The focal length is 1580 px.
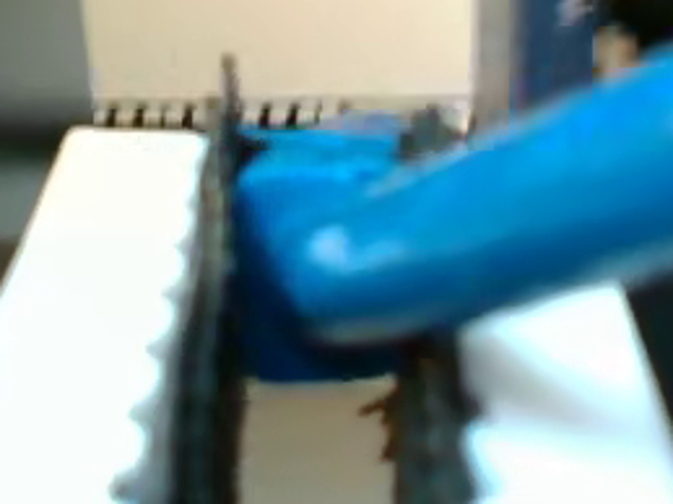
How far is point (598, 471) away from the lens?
7.7cm

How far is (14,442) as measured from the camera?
7.9 centimetres

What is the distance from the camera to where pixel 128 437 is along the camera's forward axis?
79 mm

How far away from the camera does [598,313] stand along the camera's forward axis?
0.091 meters

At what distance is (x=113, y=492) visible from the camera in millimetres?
75

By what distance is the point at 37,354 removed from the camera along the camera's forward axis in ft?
0.282

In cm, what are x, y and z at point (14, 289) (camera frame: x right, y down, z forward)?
(-1.9, 0.2, 9.2)

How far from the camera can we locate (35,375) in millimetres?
84

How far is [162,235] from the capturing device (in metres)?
0.098

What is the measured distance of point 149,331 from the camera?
0.088 m
